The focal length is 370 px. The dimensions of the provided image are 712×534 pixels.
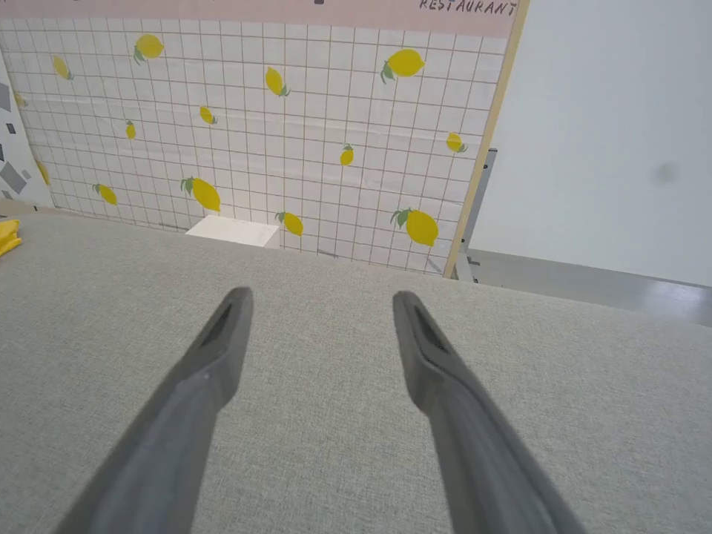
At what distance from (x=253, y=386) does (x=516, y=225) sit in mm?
1025

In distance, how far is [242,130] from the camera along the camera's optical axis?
34.59 inches

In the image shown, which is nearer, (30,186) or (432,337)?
(432,337)

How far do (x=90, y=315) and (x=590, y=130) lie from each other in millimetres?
1119

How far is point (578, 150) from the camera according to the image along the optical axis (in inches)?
39.06

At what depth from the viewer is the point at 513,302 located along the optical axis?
16.91 inches

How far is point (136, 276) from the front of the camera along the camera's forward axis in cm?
37.0

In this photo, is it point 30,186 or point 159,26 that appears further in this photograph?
point 30,186

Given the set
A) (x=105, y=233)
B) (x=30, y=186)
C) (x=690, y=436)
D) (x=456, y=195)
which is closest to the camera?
(x=690, y=436)

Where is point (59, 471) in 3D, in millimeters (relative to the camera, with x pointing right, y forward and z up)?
(-180, 198, -126)

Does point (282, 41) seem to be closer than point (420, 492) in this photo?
No

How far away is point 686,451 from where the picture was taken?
0.940 ft

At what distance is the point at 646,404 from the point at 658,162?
3.023 feet

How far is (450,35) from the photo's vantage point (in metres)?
0.732

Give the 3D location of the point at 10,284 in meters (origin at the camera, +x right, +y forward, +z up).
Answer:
(-0.358, 0.331, -0.018)

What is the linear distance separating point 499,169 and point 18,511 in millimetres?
1112

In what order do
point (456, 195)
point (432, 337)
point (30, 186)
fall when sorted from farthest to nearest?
point (30, 186)
point (456, 195)
point (432, 337)

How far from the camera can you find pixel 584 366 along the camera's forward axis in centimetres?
35.0

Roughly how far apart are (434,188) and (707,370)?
0.610 m

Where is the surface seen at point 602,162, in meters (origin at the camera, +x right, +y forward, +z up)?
(0.627, 0.999, 0.269)

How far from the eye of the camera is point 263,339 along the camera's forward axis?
1.027 feet

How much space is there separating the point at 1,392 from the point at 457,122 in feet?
2.797

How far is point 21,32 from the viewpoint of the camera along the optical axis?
0.805 m
